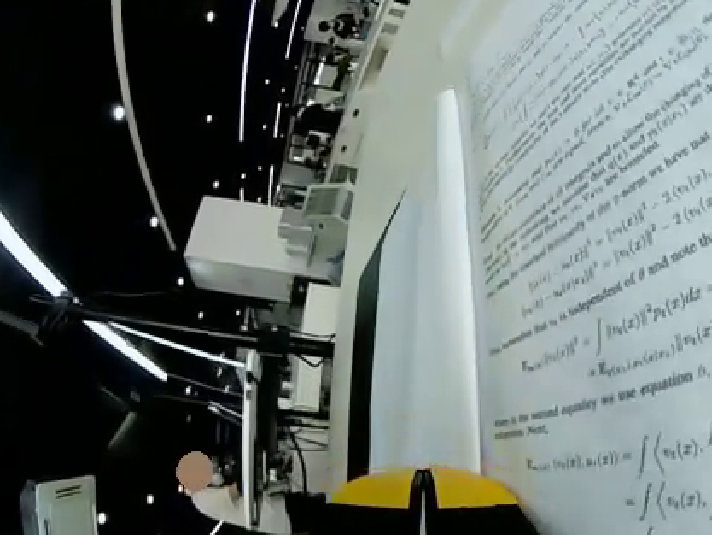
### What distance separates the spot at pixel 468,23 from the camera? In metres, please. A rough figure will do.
Approximately 0.23 metres.

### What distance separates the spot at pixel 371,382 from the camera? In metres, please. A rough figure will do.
Approximately 0.30 metres.

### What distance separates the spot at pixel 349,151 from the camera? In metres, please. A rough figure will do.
Approximately 2.79 metres.

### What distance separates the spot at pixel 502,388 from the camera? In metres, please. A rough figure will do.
Approximately 0.09 metres.

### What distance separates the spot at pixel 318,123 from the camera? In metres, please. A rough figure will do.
Approximately 4.45 metres.

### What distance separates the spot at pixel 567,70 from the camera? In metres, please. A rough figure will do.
Approximately 0.09 metres.

